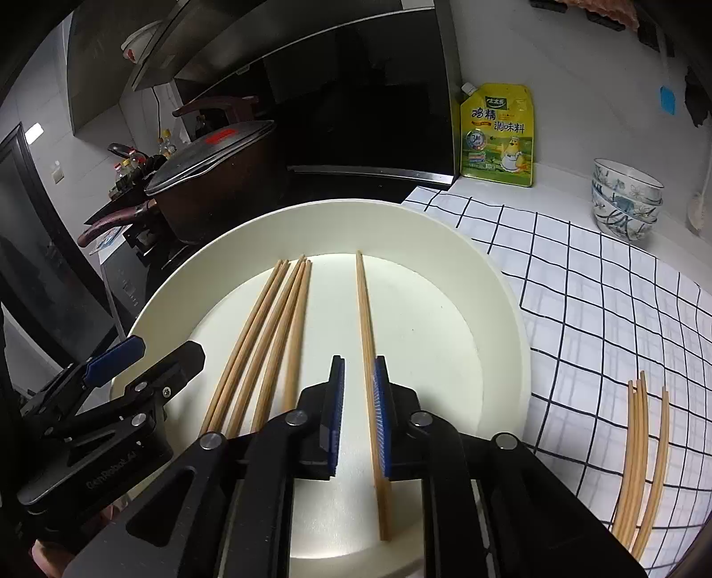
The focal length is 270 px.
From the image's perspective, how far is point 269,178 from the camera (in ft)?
0.94

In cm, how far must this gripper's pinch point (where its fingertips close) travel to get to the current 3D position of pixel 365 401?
4.8

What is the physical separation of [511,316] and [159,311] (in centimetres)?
27.5

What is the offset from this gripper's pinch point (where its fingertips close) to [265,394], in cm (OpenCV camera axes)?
(-6.7, 2.8, 5.0)

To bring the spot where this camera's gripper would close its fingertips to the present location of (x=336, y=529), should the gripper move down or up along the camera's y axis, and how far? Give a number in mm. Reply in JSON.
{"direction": "down", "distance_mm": 91}

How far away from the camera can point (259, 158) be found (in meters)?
0.26

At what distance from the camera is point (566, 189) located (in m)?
0.33

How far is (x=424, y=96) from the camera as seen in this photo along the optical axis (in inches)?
12.33

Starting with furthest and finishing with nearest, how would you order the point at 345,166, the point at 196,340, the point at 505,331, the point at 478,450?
the point at 345,166, the point at 196,340, the point at 505,331, the point at 478,450

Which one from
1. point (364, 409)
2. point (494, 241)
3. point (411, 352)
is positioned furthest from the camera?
point (494, 241)

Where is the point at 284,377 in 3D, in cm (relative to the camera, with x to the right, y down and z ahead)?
(-5.4, 5.5, 19.2)

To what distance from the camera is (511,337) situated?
0.12 metres

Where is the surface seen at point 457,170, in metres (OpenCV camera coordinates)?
(0.166, -0.221, 0.396)

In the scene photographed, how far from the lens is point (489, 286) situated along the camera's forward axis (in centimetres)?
15.2

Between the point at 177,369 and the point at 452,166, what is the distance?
0.44m

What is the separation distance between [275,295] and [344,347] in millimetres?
92

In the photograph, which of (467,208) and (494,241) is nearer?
(494,241)

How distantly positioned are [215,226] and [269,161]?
0.10 meters

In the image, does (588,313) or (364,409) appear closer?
(364,409)

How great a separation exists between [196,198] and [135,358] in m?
0.18

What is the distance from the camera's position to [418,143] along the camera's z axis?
38.2cm

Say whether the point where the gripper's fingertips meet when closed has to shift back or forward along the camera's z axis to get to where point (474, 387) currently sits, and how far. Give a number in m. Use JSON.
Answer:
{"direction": "forward", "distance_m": 0.030}

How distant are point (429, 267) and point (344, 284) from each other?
7.6cm

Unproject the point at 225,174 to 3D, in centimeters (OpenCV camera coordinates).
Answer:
(-13.7, -13.5, 23.8)

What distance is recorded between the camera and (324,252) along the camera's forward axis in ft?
0.89

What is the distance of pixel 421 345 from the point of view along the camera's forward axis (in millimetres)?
188

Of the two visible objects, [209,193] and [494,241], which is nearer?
[209,193]
